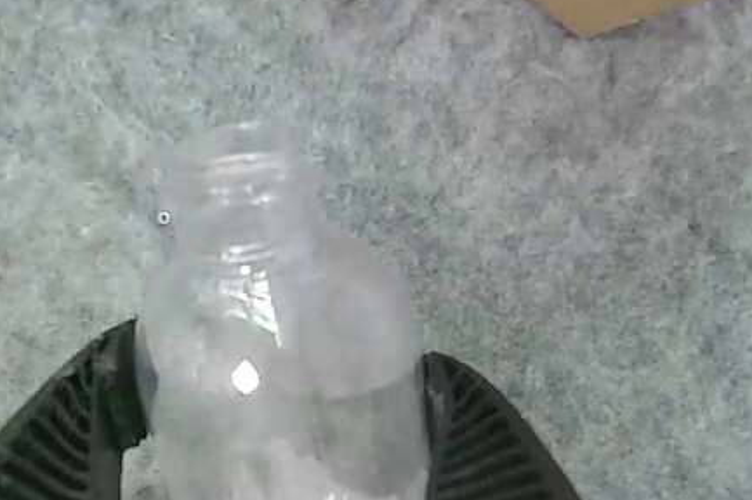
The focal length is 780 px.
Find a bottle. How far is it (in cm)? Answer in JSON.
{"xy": [280, 349], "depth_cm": 13.0}
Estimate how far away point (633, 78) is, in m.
0.186
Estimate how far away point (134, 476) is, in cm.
17.1
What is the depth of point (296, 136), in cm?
17.5
